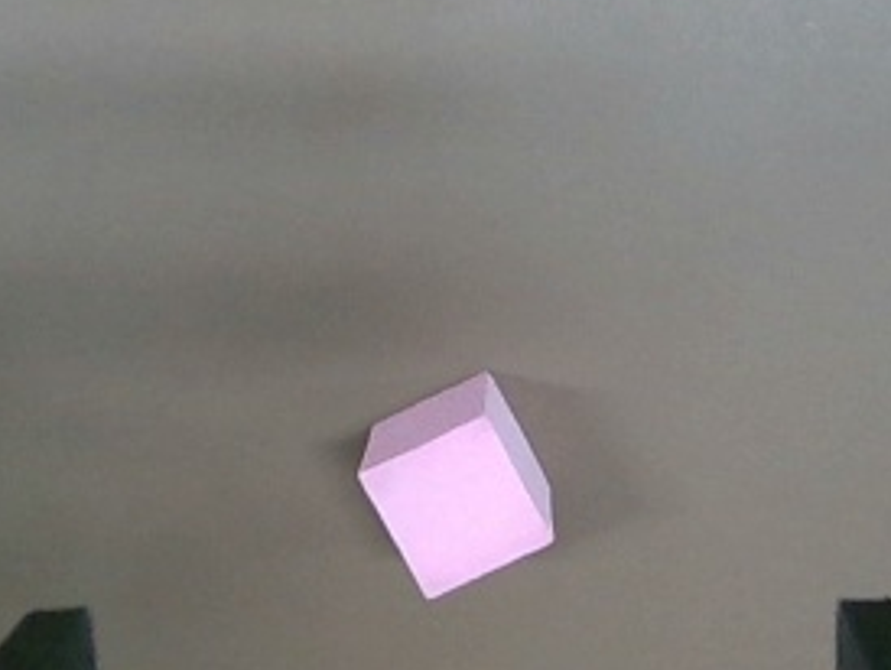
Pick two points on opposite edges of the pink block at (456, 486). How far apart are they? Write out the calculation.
Real size ≈ 7.5 cm
Edge pixels: (417, 407), (497, 567)
Size in pixels = √((497 − 417)² + (567 − 407)²) = 179 px
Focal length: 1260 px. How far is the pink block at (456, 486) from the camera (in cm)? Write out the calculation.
Distance from the camera = focal length × real size ÷ size in pixels = 1260 × 7.5 ÷ 179 = 52.8 cm
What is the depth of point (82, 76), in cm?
55.3
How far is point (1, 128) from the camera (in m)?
0.557
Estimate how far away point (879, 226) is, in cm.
56.0
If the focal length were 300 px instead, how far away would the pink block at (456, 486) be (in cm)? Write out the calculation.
Distance from the camera = focal length × real size ÷ size in pixels = 300 × 7.5 ÷ 179 = 12.6 cm
